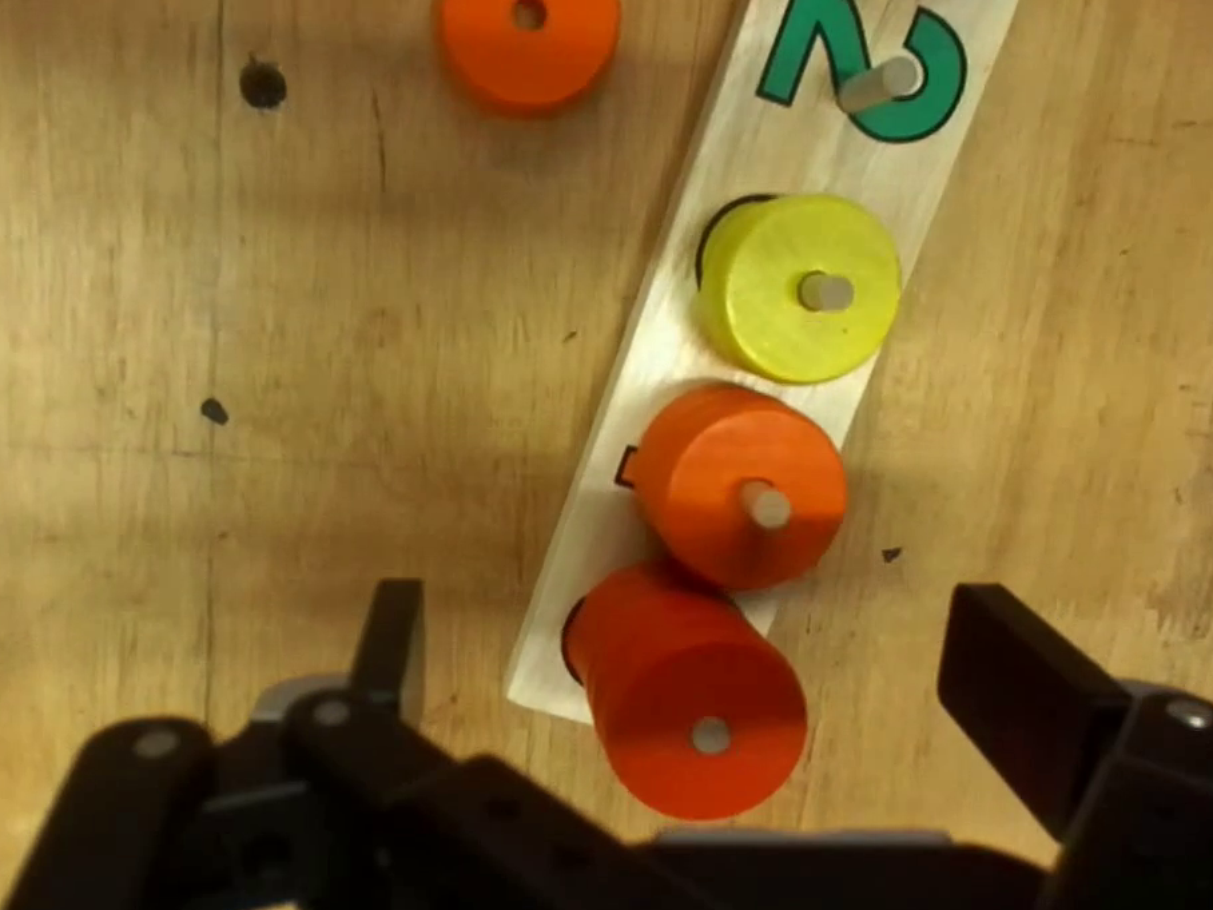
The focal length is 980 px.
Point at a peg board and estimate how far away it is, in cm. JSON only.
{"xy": [628, 389], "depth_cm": 21.3}
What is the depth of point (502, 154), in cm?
21.2
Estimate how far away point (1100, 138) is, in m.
0.220
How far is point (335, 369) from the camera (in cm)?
21.9
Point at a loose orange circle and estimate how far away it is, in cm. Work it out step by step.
Location: (531, 48)
Edge pixels: (442, 58), (611, 58)
Apparent span = 611 - 442 = 169 px
Real span ≈ 3.4 cm
Distance from the camera = focal length · real span / apparent span = 980 · 3.4 / 169 = 19.7 cm
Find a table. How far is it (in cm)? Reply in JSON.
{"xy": [48, 336], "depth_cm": 21.3}
